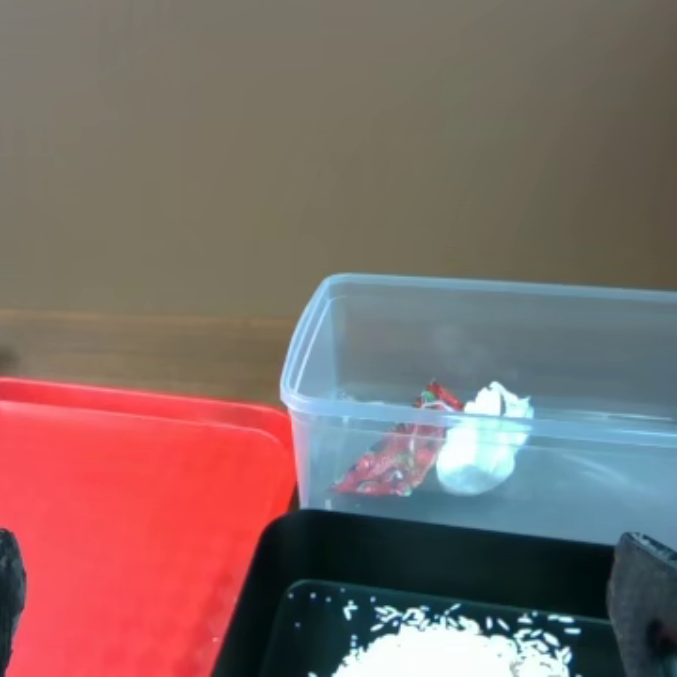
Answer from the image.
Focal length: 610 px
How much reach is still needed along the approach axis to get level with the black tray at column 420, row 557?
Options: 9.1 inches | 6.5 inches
6.5 inches
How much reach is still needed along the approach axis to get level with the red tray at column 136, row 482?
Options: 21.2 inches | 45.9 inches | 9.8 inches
9.8 inches
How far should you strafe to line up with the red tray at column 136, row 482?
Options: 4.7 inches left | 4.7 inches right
4.7 inches left
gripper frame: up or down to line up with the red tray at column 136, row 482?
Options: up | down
down
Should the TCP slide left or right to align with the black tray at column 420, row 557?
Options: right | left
right
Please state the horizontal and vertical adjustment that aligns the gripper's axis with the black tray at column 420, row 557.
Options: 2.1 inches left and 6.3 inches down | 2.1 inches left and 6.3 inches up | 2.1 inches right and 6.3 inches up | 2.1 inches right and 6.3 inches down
2.1 inches right and 6.3 inches down
